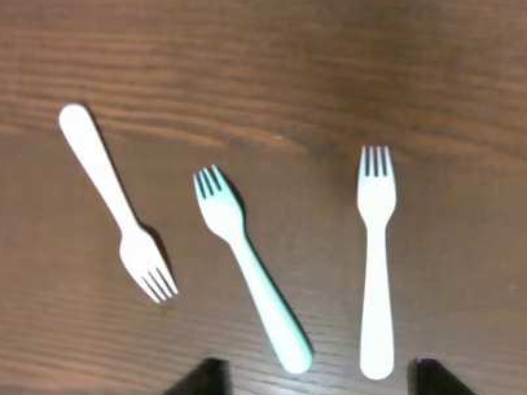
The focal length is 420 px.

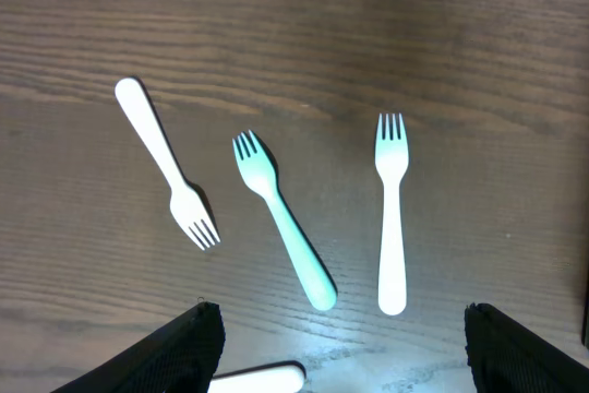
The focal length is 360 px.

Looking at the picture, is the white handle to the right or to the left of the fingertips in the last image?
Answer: left
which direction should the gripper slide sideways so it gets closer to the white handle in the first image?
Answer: left
